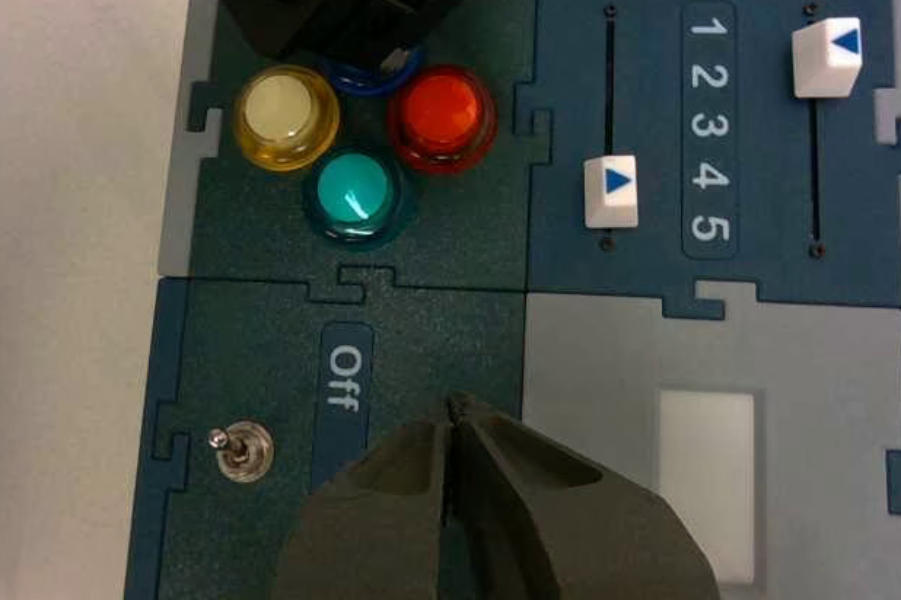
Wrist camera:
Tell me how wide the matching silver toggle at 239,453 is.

1.5 centimeters

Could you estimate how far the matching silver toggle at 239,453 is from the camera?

16.8 centimeters

